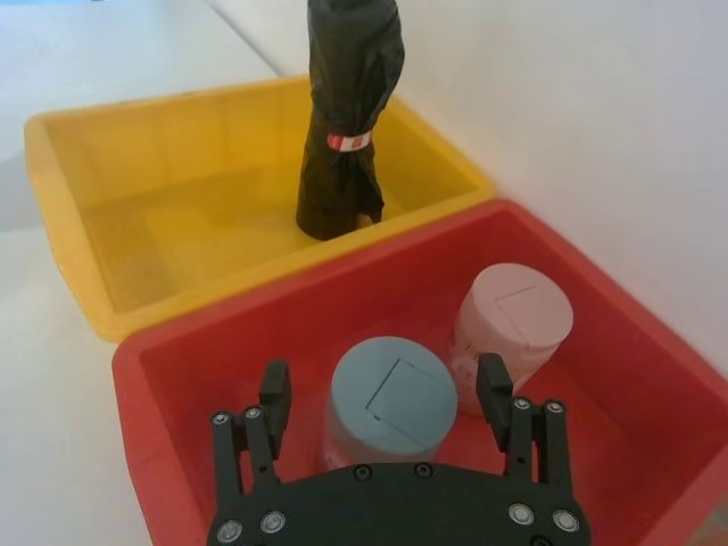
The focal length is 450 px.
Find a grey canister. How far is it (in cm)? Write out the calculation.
Location: (393, 400)
Opposite edges: (330, 398), (456, 398)
Size in pixels = 456 − 330 = 126 px
True size ≈ 4.8 cm
Distance from the camera = focal length × true size / size in pixels = 450 × 4.8 / 126 = 17.1 cm
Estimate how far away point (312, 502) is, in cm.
10.5
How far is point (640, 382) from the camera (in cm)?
23.8
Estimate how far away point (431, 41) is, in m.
0.31
